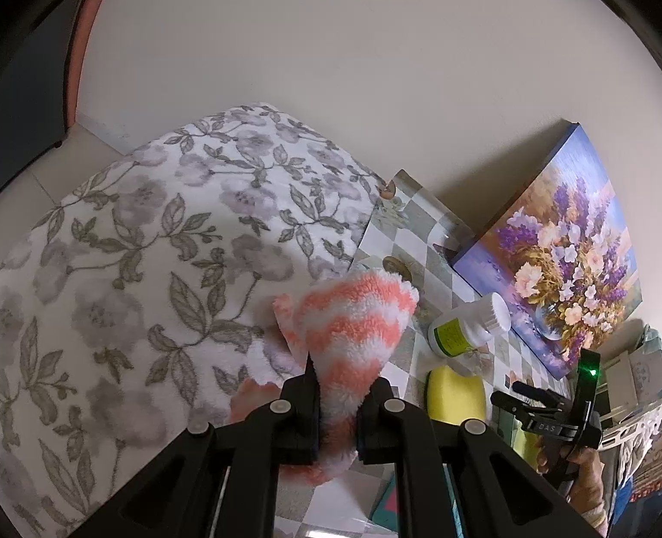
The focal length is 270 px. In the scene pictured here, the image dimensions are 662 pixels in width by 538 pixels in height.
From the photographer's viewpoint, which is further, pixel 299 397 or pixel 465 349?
pixel 465 349

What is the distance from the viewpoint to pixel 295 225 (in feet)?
1.009

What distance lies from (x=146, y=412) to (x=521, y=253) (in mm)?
576

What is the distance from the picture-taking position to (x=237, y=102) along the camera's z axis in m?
0.473

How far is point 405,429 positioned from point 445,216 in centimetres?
45.6

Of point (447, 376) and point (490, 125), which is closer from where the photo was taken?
point (447, 376)

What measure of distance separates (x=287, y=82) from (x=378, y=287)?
1.666 ft

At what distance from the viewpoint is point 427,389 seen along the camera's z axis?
0.866 feet

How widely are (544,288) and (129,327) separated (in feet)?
2.177

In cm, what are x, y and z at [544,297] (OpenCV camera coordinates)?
(46.1, 5.2, 43.0)

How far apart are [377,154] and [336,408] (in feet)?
1.611

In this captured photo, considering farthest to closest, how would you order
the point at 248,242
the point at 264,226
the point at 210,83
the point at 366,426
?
the point at 210,83 → the point at 264,226 → the point at 248,242 → the point at 366,426

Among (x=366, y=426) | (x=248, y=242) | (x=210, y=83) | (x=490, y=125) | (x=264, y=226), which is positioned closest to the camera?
(x=366, y=426)

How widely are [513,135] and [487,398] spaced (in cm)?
46.4

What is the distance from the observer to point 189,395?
16.1cm

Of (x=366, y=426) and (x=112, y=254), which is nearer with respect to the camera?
(x=366, y=426)

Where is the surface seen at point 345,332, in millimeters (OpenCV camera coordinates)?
(5, 23, 93)

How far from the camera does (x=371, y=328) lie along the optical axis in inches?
3.74

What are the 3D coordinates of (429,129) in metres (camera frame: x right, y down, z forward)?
(0.180, -0.262, 0.418)

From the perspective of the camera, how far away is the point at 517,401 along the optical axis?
0.224 meters

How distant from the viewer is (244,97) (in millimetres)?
463

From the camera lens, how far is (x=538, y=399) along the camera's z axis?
261 millimetres

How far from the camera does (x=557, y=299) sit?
423 millimetres
